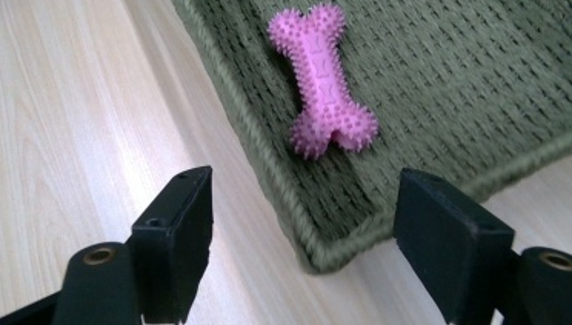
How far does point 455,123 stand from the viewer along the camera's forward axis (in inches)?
9.63

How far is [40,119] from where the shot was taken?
0.907 feet

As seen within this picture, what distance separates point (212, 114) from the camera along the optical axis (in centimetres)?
26.6

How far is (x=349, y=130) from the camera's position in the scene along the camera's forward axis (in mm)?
217

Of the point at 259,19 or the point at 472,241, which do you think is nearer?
the point at 472,241

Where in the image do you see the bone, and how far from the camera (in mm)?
(323, 79), 229 mm

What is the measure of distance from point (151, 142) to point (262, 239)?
11.8 centimetres

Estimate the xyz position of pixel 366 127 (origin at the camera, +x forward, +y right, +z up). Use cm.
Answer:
(21.8, 5.2, 2.3)

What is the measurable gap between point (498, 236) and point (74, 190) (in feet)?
0.920

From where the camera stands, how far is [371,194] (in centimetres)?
23.3

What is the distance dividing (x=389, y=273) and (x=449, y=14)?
20.8 cm

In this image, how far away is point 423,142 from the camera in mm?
242

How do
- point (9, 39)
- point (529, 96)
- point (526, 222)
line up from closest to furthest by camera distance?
point (526, 222)
point (529, 96)
point (9, 39)

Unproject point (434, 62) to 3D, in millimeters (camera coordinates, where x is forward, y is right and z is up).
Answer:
(261, 113, 77)

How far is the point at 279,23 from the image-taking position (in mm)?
245

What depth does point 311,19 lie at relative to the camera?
24.6 centimetres

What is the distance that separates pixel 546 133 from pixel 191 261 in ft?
0.860

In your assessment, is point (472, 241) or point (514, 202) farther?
point (514, 202)
